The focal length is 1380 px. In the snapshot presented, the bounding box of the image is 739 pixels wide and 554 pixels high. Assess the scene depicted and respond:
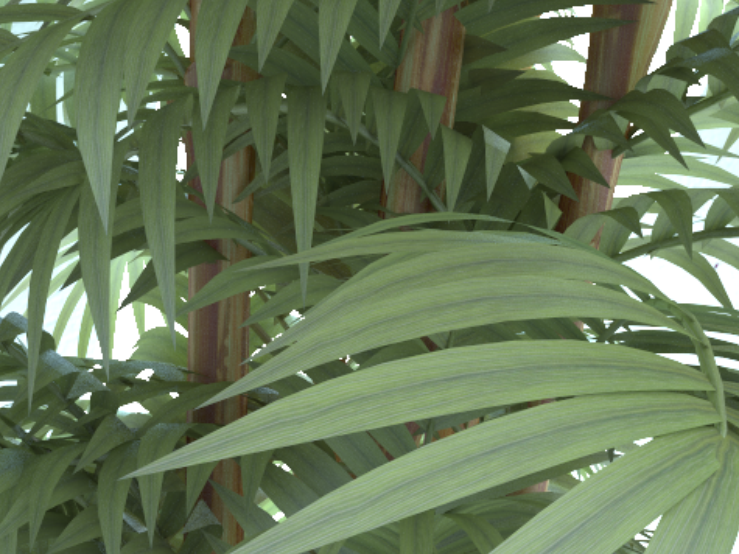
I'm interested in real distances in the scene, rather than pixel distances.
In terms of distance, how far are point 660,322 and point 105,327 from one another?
210mm

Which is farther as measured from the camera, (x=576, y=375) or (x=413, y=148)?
(x=413, y=148)

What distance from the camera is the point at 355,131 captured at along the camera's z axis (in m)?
0.46

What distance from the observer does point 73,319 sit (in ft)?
5.87

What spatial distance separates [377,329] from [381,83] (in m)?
0.42

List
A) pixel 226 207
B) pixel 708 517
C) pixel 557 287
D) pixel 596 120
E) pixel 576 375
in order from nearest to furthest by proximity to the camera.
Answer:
pixel 708 517
pixel 576 375
pixel 557 287
pixel 596 120
pixel 226 207

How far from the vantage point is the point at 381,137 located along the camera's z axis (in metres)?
0.49

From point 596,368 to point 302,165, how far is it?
0.26 m

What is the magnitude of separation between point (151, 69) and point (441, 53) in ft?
0.67

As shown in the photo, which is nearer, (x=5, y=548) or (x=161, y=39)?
(x=161, y=39)

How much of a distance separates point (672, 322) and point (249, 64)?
1.15 feet

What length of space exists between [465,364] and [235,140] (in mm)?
400

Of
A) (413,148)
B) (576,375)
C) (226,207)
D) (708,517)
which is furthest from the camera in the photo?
(226,207)

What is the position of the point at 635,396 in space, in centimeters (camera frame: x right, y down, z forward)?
(4, 2, 23)

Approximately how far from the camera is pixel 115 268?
3.17ft

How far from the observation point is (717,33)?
1.77 ft

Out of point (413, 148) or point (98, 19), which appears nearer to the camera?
point (98, 19)

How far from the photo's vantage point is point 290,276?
519mm

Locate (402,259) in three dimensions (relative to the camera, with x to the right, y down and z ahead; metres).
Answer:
(0.01, 0.00, 0.32)

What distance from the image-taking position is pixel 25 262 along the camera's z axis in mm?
549

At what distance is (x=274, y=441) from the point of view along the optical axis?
0.21 m

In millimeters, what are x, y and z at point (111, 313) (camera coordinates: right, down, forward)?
(-186, 26, 992)

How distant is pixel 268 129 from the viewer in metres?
0.46
